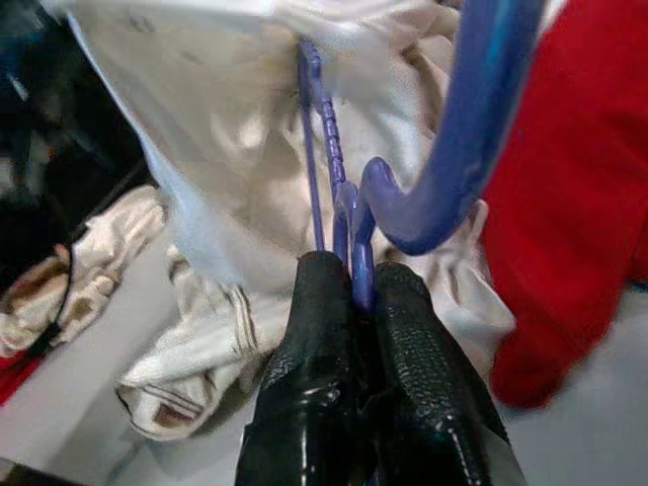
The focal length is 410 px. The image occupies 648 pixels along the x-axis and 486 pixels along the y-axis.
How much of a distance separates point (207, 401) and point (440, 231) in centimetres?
30.0

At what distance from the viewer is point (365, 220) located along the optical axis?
3.37 inches

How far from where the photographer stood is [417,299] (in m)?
0.076

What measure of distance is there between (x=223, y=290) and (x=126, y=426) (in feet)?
0.669

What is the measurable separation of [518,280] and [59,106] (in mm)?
266

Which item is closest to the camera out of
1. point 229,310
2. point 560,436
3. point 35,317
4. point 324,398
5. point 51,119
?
point 324,398

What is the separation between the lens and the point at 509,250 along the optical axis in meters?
0.235

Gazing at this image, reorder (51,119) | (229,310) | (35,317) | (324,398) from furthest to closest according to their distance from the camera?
(35,317) > (229,310) > (51,119) > (324,398)

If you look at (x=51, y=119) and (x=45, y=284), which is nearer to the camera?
(x=51, y=119)

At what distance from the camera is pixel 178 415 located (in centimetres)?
32.5

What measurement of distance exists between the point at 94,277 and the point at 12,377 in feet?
0.648

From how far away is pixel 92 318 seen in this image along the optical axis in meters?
0.690

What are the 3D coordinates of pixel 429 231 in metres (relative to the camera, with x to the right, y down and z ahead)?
(0.015, -0.001, 0.060)

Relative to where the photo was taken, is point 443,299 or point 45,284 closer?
point 443,299

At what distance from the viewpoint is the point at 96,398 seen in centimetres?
48.3

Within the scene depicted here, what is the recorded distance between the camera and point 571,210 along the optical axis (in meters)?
0.208

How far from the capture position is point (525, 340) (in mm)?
200

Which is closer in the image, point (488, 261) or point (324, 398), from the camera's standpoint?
point (324, 398)

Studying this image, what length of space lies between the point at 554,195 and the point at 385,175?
18.1 centimetres

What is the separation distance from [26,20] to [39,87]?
0.105 feet

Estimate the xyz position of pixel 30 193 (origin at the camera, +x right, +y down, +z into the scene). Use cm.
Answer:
(-17.1, -2.6, 23.6)

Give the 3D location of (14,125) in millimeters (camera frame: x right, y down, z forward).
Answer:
(-171, -63, 225)

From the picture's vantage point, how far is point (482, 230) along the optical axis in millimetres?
262
